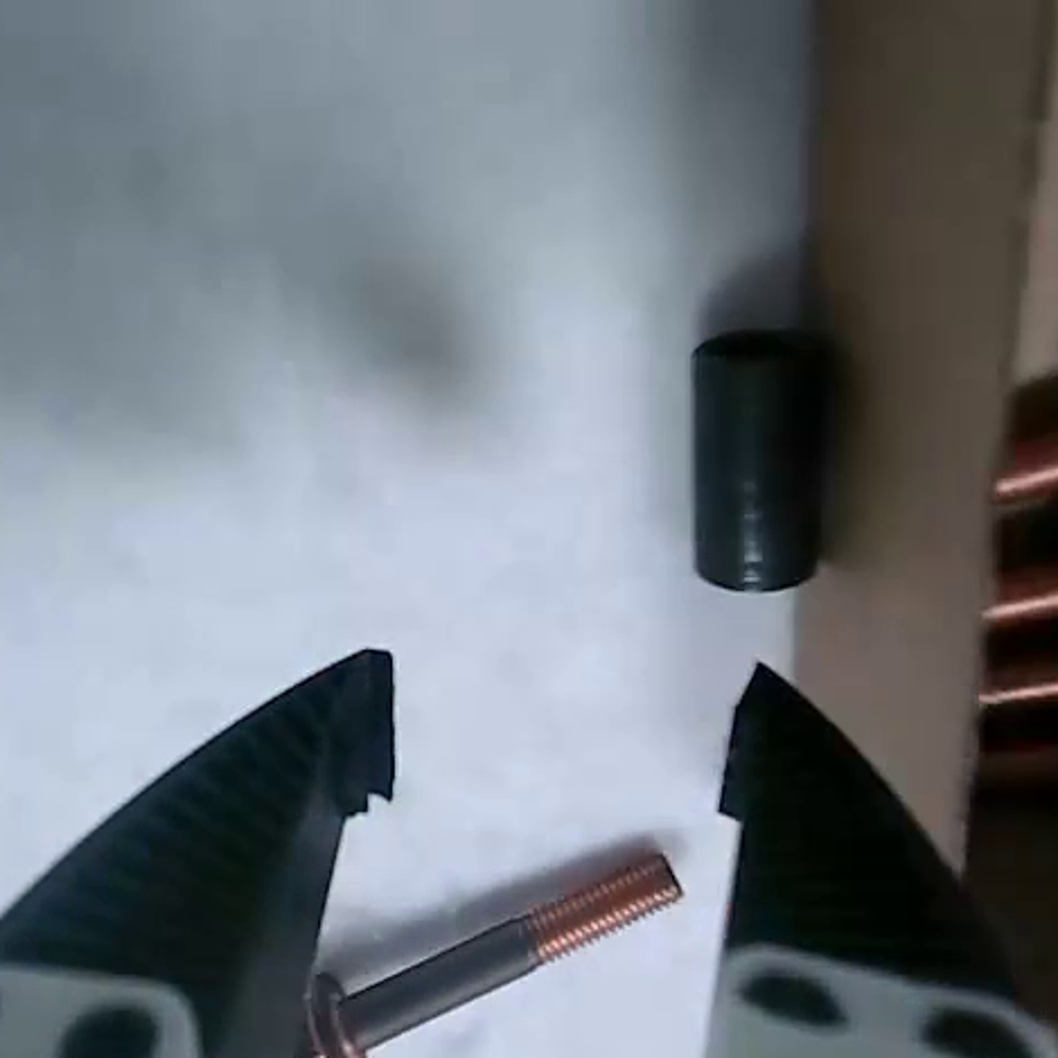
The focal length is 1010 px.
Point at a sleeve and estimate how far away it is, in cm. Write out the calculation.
Location: (754, 459)
Edges: (764, 330), (764, 592)
Size in the image = 592 − 330 = 262 px
Real size ≈ 3.8 cm
Distance = focal length × real size / size in the image = 1010 × 3.8 / 262 = 14.6 cm
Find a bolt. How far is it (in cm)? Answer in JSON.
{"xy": [495, 950], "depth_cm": 18.3}
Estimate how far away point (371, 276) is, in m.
0.14
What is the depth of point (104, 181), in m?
0.14
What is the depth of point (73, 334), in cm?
14.4
